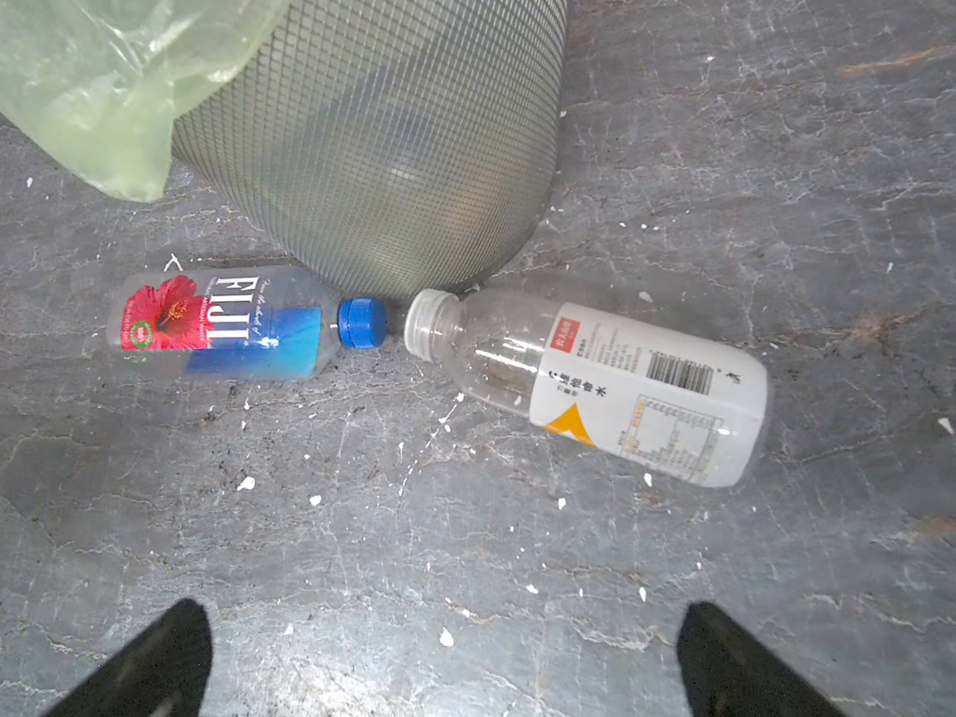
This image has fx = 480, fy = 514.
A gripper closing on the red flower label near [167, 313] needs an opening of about 1.6 inches.
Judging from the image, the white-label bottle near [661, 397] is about 7.4 inches long.
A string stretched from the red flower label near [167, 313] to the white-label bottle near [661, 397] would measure 11.2 inches.
